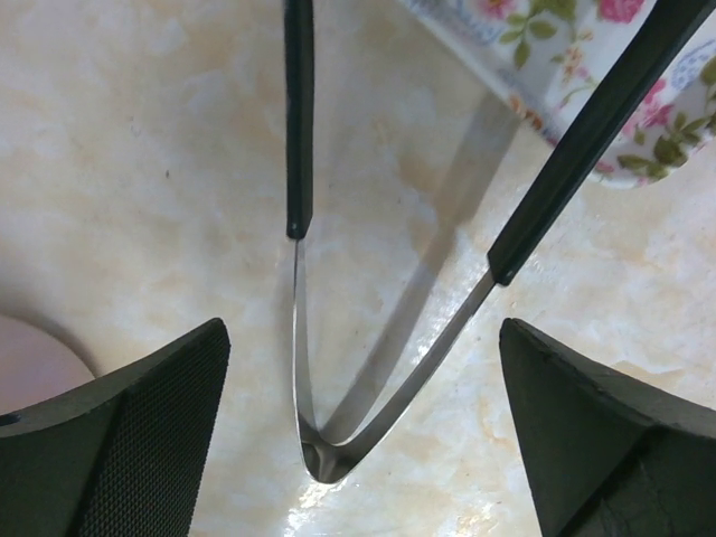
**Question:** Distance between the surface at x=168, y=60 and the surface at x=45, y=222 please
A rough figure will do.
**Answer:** ~72 mm

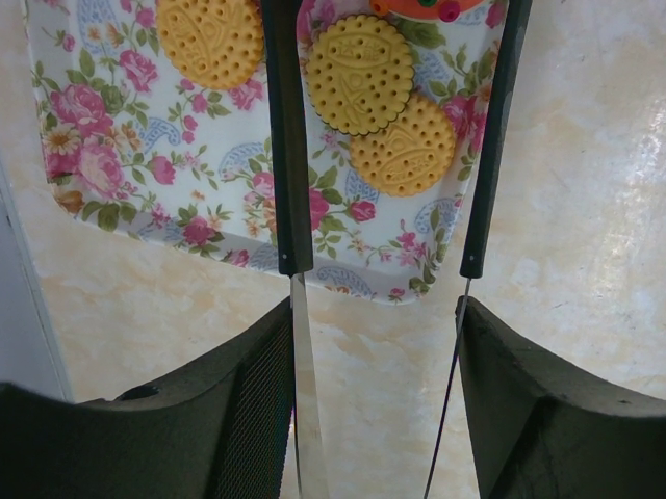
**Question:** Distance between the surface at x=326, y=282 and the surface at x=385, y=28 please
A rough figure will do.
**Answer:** ~127 mm

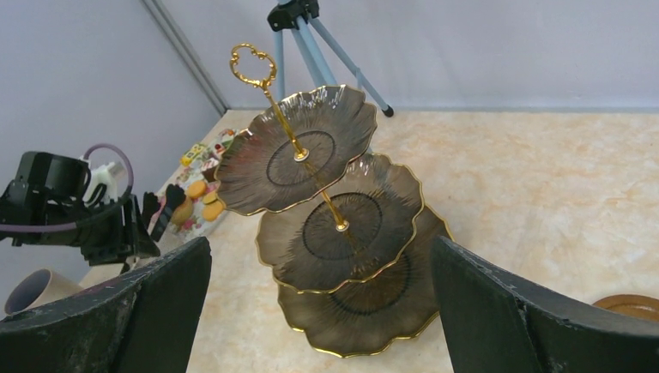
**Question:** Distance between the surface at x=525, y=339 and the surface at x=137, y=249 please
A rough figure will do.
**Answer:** ~595 mm

